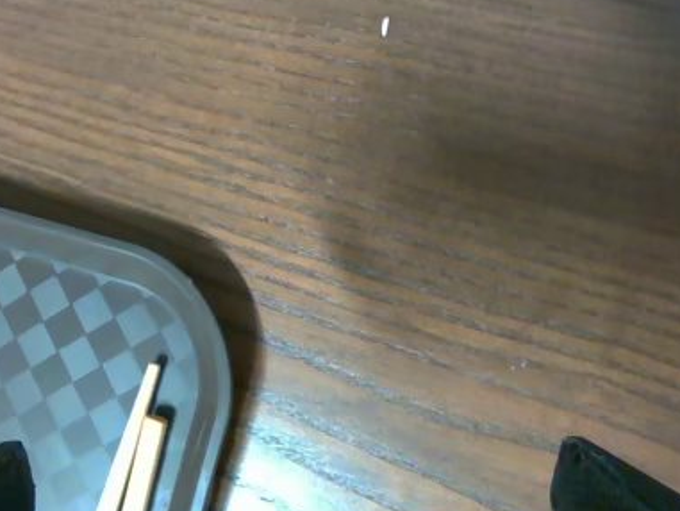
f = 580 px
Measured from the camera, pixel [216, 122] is 207 mm away.
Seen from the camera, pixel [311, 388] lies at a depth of 193 mm.
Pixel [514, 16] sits 201 mm from the camera.
